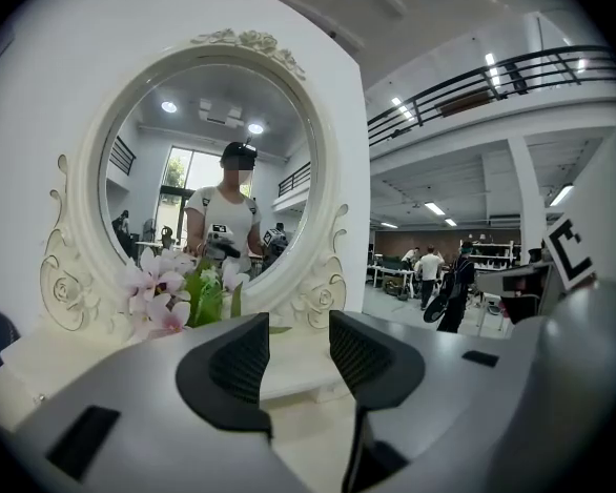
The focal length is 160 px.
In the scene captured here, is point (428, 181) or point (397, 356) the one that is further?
point (428, 181)

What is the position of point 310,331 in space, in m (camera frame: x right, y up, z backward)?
(0.007, -0.192, -0.337)

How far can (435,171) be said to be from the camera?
230.6 centimetres

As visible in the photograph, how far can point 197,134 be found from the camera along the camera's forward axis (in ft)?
0.743

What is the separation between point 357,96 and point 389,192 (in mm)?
3575

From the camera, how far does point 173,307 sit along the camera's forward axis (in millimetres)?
127

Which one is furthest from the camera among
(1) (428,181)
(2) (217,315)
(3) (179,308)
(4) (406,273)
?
(4) (406,273)

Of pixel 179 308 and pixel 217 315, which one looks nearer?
pixel 179 308

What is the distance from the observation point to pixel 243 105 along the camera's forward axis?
265 millimetres

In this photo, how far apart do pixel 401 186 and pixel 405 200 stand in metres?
0.719

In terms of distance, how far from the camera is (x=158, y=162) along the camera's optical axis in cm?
19.2

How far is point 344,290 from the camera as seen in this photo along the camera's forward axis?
0.384 m

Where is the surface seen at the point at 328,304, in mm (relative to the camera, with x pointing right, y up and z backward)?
(45, -126, -336)

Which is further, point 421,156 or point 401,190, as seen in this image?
point 401,190

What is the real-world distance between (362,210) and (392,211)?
4975 mm

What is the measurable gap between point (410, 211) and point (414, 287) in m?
2.381

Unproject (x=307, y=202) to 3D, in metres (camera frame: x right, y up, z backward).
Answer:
(-0.001, 0.098, -0.344)

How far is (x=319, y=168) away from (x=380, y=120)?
3450 millimetres

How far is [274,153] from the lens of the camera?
31.8cm

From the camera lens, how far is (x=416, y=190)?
3237 millimetres

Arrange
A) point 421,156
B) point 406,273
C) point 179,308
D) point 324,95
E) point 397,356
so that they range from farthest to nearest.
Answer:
point 406,273 → point 421,156 → point 324,95 → point 179,308 → point 397,356

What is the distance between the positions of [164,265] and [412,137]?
9.309 ft

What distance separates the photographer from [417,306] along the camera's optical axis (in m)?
3.605
